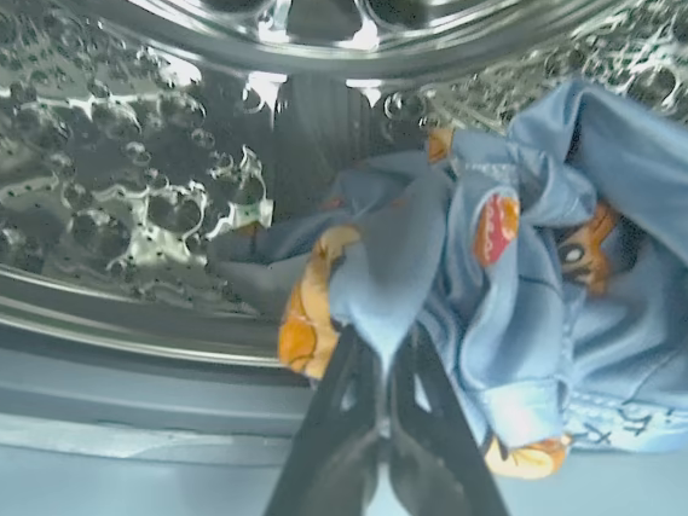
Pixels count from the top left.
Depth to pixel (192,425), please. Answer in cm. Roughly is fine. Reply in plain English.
Estimated at 18 centimetres.
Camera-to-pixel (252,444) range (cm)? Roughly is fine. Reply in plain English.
Maybe 19 centimetres.
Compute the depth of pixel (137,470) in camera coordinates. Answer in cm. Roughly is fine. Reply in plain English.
Roughly 18 centimetres from the viewpoint.
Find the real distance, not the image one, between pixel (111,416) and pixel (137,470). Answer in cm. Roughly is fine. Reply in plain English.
It comes to 2 centimetres.
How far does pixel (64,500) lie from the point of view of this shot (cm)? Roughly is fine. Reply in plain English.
Around 17 centimetres.
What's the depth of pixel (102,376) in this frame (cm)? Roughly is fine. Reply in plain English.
I'd say 17 centimetres.
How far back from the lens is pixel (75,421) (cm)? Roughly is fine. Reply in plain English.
17 centimetres or so.
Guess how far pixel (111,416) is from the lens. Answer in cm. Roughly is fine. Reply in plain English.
About 17 centimetres from the camera.
